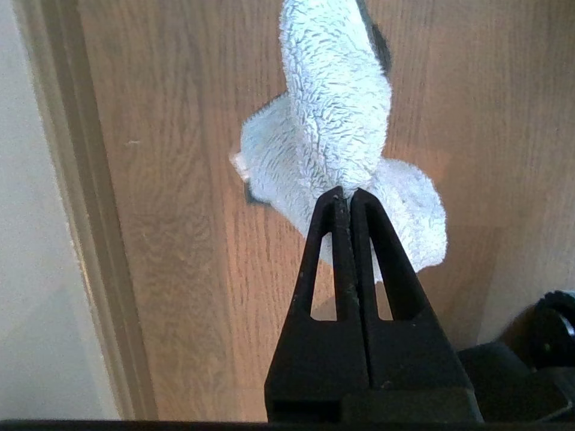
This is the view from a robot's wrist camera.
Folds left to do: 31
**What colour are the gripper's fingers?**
Black

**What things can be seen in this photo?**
There is a fluffy cloth, a wood-grain surface with a raised edge, a two-fingered gripper and a dark object at the lower right.

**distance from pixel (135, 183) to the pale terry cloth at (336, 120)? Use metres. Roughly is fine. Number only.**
0.42

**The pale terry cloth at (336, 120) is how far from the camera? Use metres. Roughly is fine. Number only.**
0.12

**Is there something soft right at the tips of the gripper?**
Yes, the tips are at a fluffy piece of fabric.

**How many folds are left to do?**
31 folds

